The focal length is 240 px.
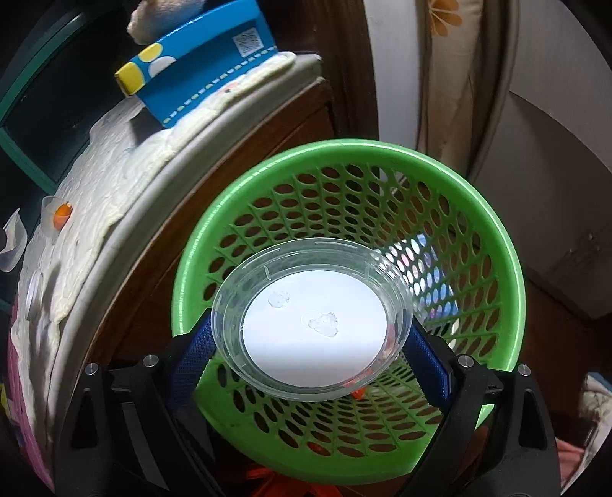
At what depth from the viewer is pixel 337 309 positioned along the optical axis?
0.111 metres

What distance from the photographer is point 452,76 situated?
13.02 inches

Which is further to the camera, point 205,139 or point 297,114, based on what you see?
point 297,114

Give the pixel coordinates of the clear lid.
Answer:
(312,317)

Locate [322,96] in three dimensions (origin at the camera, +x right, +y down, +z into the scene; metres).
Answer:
(0.017, -0.182, 0.245)

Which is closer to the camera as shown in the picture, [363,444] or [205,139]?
[363,444]

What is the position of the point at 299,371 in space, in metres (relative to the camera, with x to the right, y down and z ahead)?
(-0.004, 0.055, 0.094)

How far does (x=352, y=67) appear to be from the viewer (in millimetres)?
223

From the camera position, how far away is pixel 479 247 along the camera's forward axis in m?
0.177

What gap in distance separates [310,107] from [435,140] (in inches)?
19.20

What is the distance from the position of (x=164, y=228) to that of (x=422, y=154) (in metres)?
0.239

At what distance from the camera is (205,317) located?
10.2cm

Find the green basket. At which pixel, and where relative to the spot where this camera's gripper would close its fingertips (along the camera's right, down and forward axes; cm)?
[497, 237], offset (15.3, -4.4, 1.6)

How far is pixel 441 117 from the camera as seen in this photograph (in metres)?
0.463

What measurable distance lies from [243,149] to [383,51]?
0.330 meters

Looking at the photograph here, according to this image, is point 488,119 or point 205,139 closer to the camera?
point 205,139

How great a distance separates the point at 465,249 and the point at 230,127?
247mm

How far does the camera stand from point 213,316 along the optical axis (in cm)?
10.3

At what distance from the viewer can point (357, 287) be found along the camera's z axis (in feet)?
0.380
